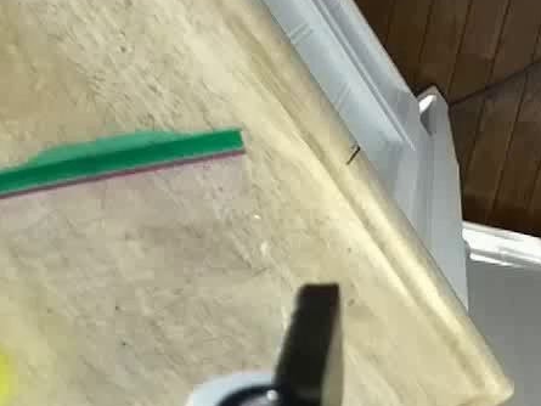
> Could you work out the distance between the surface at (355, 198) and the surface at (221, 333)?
12.5 centimeters
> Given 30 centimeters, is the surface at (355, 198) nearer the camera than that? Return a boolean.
False
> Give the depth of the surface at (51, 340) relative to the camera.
59.7 centimeters
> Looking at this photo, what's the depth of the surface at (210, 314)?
57.2 centimeters
